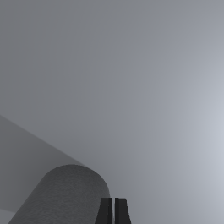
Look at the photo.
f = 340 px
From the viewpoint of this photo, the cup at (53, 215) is 18.3 cm away.
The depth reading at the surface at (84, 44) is 22.6 cm.
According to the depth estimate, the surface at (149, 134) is 24.7 cm from the camera.
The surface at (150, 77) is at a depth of 23.2 cm.
